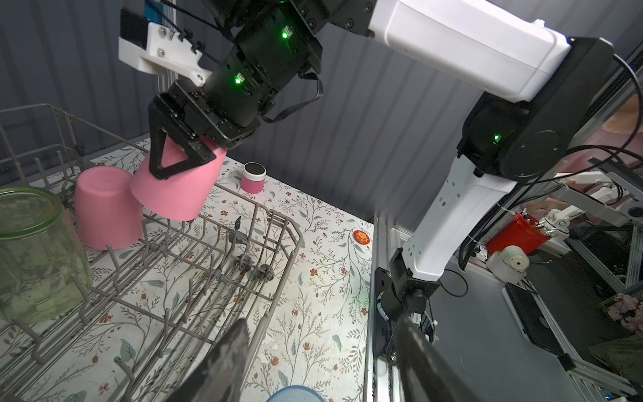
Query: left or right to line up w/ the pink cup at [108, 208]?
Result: left
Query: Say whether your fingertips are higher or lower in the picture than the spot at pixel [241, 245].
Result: lower
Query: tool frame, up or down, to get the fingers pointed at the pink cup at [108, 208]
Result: down
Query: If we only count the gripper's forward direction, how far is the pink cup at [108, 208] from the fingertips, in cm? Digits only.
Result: 21.6
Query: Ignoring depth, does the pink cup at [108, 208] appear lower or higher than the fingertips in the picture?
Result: higher
